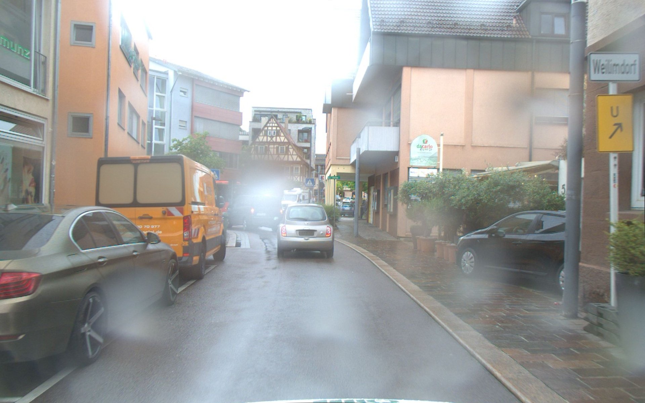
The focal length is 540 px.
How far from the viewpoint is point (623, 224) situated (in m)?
5.74

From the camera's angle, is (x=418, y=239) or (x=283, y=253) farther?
(x=418, y=239)

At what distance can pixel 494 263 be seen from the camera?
35.3 feet

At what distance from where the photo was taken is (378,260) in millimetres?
14340

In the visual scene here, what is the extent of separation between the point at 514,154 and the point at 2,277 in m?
22.3

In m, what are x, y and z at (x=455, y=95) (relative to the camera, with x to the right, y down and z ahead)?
(5.58, -4.29, 23.71)

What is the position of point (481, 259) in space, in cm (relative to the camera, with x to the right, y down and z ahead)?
(316, 119, 1113)

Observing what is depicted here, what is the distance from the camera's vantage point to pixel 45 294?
4456 millimetres

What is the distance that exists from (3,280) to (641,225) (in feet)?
19.9

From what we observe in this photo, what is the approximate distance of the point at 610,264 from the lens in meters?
5.72

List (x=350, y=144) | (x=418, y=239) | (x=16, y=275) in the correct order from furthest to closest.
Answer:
(x=350, y=144), (x=418, y=239), (x=16, y=275)

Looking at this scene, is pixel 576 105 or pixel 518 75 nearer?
pixel 576 105

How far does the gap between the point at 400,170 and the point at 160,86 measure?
120 ft

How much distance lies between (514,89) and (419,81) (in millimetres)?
4207

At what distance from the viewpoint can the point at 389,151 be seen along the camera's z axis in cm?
2464

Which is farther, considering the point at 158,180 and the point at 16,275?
the point at 158,180

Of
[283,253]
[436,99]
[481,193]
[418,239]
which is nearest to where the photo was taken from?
[481,193]

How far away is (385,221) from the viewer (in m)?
28.0

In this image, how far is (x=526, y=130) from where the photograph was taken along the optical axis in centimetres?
2345

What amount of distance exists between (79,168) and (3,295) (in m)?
14.6

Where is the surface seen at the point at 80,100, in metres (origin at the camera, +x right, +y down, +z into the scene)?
(-8.01, -3.03, 17.58)

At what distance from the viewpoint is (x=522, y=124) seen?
23430mm

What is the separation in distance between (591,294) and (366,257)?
344 inches
